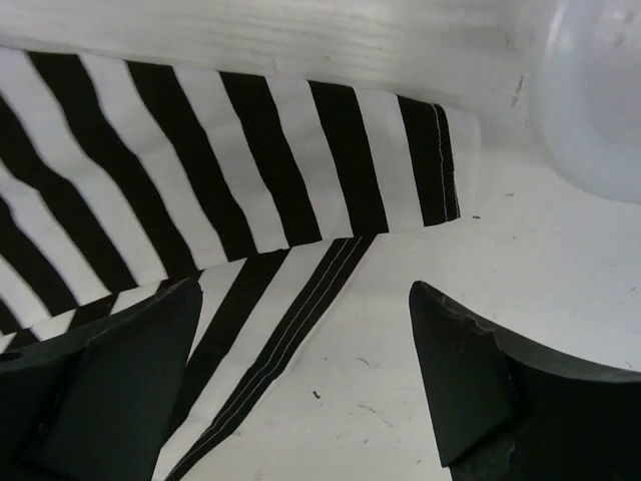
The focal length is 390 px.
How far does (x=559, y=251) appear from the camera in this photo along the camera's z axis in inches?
9.22

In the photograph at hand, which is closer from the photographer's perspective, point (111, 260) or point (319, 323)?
point (111, 260)

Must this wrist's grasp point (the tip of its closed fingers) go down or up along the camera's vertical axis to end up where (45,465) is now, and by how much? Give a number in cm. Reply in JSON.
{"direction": "down", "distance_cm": 2.3}

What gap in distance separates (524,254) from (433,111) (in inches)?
4.16

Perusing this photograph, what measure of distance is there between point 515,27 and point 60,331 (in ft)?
1.00

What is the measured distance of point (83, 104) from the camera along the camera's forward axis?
0.617 ft

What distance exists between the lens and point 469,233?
0.23 meters

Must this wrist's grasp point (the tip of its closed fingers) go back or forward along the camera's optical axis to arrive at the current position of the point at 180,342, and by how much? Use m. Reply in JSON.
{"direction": "back", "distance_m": 0.020}

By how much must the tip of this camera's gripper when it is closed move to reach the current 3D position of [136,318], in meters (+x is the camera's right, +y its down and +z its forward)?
(-0.041, 0.002, -0.049)

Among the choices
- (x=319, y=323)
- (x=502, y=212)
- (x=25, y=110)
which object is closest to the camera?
(x=25, y=110)

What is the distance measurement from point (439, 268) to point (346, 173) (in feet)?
0.27

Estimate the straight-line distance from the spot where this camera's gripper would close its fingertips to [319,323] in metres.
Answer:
0.11

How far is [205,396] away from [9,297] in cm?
13.9

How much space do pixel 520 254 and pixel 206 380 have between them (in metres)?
0.22

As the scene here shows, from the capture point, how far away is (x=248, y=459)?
1.037ft

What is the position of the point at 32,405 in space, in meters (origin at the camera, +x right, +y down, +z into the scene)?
(-0.047, 0.026, 0.063)

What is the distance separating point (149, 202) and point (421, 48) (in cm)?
16.1

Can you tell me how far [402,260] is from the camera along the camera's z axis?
23.6 cm

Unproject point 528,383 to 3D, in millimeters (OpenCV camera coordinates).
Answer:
(35, 23, 66)

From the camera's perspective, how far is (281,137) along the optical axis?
0.654ft

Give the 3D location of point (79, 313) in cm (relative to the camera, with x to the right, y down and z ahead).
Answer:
(-15.1, 4.2, 24.3)

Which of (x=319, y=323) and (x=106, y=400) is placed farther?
(x=319, y=323)

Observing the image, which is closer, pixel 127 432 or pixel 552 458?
pixel 552 458

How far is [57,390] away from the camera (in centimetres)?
6.9

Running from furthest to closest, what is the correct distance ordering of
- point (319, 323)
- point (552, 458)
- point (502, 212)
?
1. point (319, 323)
2. point (502, 212)
3. point (552, 458)

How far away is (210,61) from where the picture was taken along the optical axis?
0.19 m

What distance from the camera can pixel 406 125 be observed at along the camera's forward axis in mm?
199
